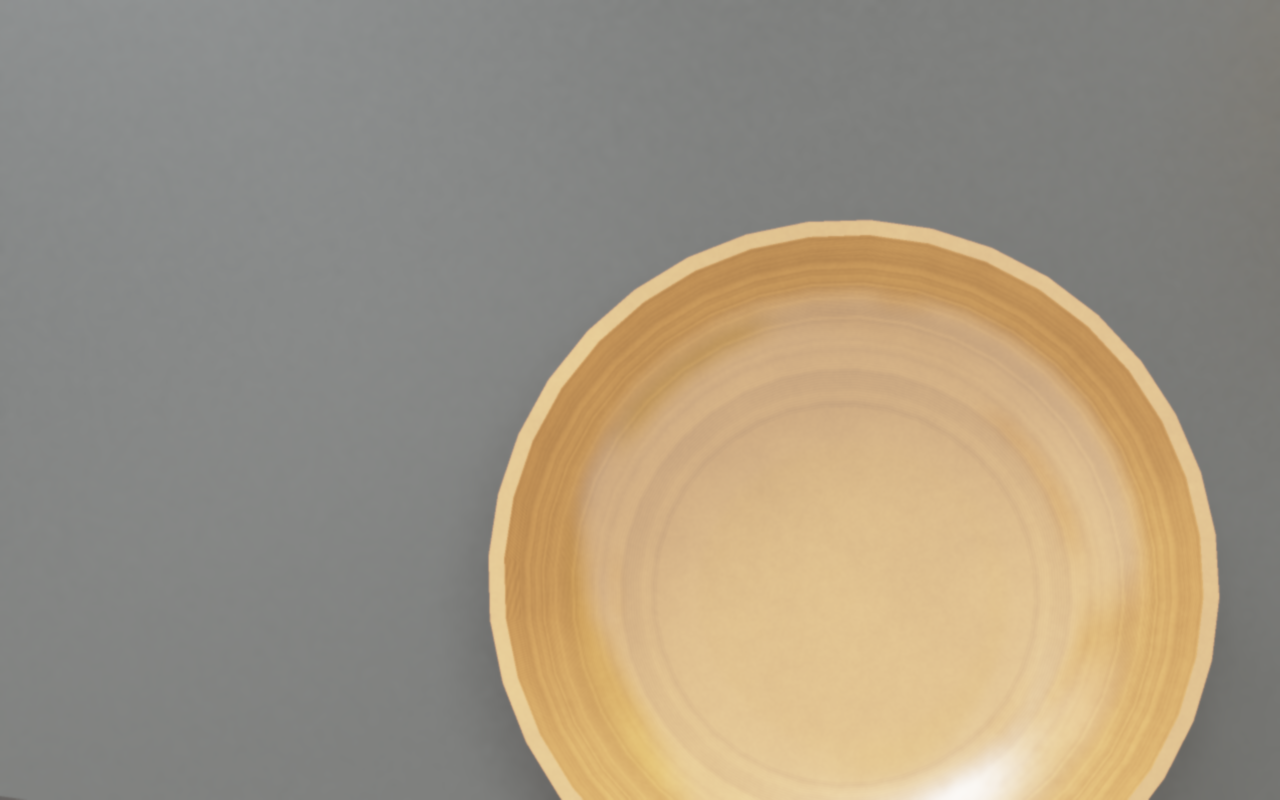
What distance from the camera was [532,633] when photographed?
68.1 cm

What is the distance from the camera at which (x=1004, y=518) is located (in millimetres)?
704

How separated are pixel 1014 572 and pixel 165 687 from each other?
0.176 meters

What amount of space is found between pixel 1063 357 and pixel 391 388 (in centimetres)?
13.9

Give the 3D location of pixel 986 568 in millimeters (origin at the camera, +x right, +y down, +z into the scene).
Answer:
(71, 35, 702)

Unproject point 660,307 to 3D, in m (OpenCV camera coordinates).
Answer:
(0.004, -0.019, 0.687)

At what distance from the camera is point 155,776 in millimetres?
700

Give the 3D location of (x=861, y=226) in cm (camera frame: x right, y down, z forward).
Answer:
(4.4, -3.5, 68.5)

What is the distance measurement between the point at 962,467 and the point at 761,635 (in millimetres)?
54

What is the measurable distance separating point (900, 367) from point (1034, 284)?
37 mm

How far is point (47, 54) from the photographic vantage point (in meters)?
0.725

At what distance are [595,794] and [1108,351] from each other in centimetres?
13.4

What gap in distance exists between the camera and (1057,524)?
701mm

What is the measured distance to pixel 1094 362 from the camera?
68.6 centimetres

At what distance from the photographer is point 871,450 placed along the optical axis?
706 millimetres

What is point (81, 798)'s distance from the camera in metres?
0.699

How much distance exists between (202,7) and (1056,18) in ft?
0.595

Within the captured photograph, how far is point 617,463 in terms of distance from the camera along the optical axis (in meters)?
0.698
